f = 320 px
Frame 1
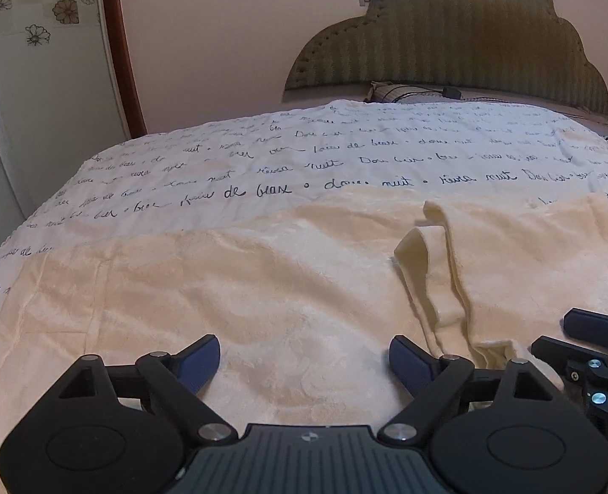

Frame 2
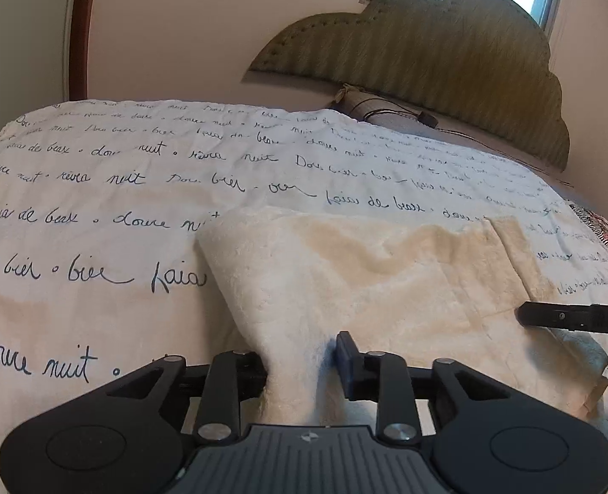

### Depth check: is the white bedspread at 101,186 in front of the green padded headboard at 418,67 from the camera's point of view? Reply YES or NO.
YES.

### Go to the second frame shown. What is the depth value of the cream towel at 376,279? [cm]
Around 19.4 cm.

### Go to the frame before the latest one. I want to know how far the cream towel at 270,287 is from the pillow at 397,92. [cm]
Around 115.4 cm.

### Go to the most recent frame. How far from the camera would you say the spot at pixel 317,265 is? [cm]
Around 17.7 cm.

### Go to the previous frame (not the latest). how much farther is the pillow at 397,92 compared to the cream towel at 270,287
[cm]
Around 89.9 cm.

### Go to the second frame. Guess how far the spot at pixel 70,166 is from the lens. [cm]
Around 26.3 cm.

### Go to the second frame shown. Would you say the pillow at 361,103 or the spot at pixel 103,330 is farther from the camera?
The pillow at 361,103.

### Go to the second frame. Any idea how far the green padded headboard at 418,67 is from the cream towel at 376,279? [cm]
Around 136.5 cm.

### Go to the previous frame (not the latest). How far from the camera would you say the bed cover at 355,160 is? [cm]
Around 37.4 cm.

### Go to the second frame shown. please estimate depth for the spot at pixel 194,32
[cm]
Around 98.6 cm.

